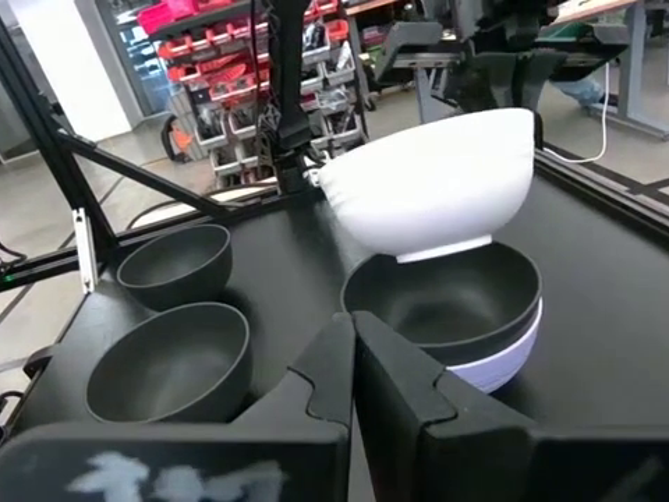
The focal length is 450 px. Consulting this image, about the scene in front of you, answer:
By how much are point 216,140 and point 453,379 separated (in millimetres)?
2514

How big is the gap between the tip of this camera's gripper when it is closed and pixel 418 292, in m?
0.308

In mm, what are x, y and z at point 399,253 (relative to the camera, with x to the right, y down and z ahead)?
(44, 2, 317)

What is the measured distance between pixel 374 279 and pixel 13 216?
4366mm

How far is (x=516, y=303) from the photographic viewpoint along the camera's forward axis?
13.64 inches

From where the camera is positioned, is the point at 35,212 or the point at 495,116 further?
the point at 35,212

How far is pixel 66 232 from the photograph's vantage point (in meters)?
3.165

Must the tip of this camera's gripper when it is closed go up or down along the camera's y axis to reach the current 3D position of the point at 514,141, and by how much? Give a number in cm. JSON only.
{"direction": "up", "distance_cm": 8.6}

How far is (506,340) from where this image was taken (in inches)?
11.39

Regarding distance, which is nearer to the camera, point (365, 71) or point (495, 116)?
point (495, 116)

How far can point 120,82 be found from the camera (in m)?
4.885

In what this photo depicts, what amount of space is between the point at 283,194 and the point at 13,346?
7.195 feet

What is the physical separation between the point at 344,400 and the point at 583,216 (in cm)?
58.0

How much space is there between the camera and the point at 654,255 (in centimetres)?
46.9

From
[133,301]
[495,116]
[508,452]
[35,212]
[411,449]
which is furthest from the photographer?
[35,212]

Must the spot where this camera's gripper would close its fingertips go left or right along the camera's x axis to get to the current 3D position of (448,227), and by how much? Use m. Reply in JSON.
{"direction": "right", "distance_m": 0.069}

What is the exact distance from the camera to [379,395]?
0.079 m

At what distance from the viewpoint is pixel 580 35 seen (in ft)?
1.115

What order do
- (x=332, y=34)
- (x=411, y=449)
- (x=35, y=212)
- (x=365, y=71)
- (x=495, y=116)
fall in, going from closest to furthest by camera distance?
(x=411, y=449), (x=495, y=116), (x=332, y=34), (x=365, y=71), (x=35, y=212)

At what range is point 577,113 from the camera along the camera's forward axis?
10.438 ft

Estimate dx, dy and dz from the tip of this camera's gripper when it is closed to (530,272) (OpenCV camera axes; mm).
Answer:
(134, -4, 220)

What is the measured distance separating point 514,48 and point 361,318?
12.13 inches

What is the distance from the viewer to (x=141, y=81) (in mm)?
4958

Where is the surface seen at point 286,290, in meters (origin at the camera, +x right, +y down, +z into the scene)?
(-0.061, 0.050, 0.568)

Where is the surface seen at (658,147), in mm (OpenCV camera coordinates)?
(1712, -550, 2498)

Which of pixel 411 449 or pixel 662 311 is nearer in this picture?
pixel 411 449

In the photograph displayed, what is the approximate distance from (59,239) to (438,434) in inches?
141.34
